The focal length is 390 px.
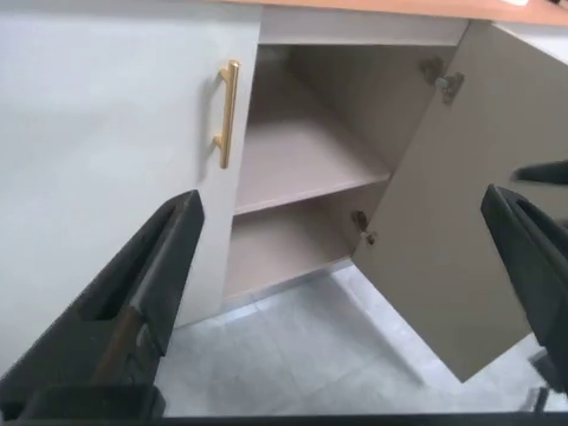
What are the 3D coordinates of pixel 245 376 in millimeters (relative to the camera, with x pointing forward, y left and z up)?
(894, 87, -377)

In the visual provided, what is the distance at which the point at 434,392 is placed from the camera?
3.036 feet

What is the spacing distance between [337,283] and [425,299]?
324 mm

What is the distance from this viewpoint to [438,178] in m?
0.76

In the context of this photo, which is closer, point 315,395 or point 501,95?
point 501,95

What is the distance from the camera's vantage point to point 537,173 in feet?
1.10

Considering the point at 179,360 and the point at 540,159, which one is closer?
the point at 540,159

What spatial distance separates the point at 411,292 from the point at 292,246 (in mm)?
326

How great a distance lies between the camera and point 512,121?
60.0cm

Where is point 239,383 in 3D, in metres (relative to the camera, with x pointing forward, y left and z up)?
(0.878, 0.099, -0.386)

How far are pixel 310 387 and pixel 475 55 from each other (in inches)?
30.29

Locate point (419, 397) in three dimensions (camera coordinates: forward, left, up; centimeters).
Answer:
(91.0, -33.0, -44.9)

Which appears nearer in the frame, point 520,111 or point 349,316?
point 520,111

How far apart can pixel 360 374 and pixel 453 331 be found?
25.1cm

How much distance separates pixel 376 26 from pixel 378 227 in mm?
555

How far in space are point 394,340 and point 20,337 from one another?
83.5cm

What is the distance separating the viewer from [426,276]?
2.855ft

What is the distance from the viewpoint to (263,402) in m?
0.85

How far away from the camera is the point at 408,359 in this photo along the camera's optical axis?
992 mm

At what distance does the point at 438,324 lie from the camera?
34.98 inches

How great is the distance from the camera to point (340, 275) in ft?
3.93
